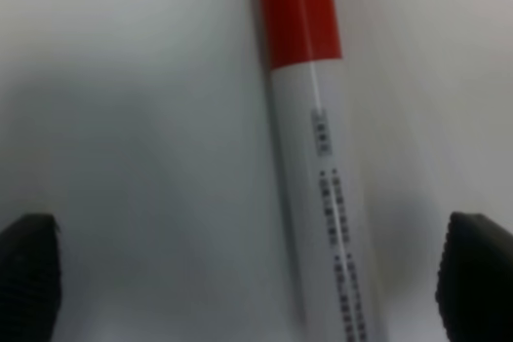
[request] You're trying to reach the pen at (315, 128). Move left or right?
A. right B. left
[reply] A
